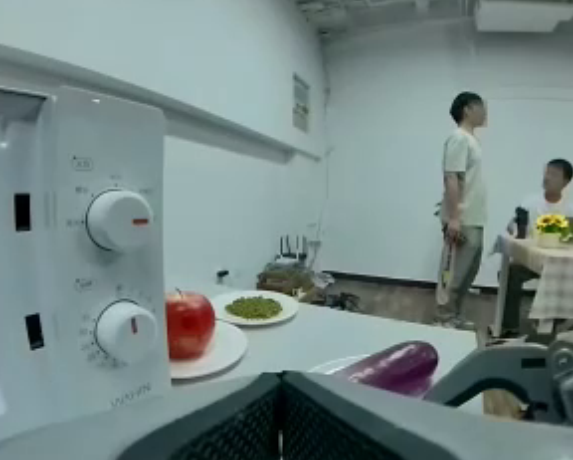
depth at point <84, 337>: 0.17 m.
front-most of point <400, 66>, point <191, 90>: Point <191, 90>.
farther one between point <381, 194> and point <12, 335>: Point <381, 194>.
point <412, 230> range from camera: 3.25 m.
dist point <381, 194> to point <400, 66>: 1.55 m.
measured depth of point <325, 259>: 3.71 m.
